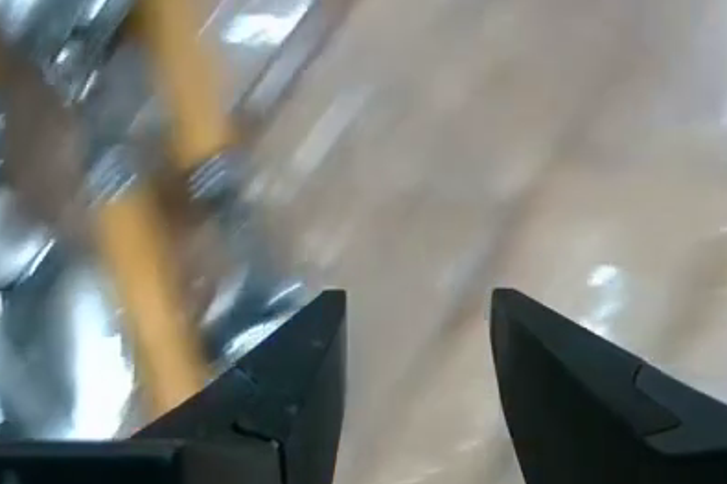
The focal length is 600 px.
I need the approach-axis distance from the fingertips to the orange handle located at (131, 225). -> Approx. 5.9 cm.
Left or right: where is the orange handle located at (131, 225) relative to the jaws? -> Left.
